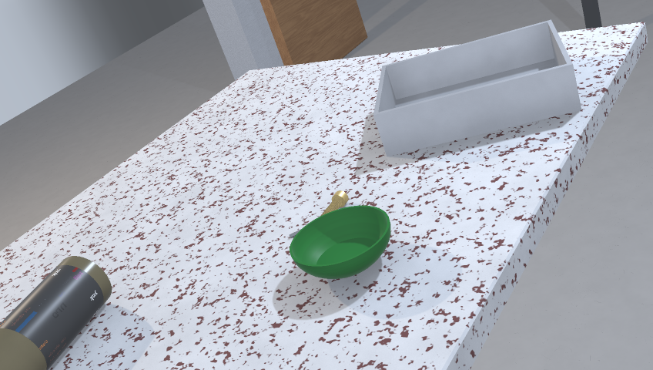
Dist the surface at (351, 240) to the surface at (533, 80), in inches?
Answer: 10.4
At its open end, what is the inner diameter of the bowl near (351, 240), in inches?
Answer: 3.5
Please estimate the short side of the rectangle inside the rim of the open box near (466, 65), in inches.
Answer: 5.9
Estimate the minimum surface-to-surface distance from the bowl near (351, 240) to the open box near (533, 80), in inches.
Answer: 6.2
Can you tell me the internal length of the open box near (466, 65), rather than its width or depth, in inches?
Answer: 8.0
